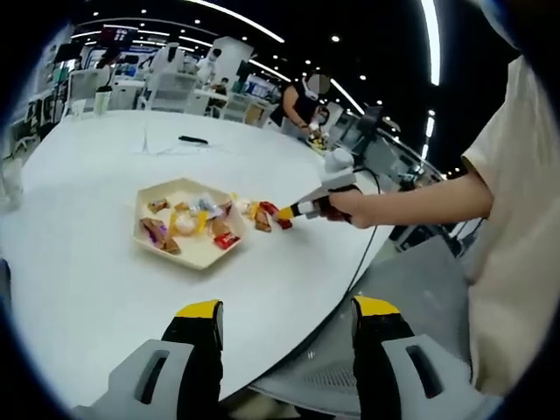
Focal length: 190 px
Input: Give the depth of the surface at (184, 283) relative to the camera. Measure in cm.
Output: 21.8 centimeters
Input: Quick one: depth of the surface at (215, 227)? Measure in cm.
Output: 31.0 centimeters
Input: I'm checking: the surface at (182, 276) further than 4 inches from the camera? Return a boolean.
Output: true
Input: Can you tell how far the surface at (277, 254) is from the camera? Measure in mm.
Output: 353 millimeters
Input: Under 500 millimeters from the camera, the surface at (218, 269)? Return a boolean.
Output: true
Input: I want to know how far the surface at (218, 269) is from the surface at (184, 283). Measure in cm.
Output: 6.0 centimeters
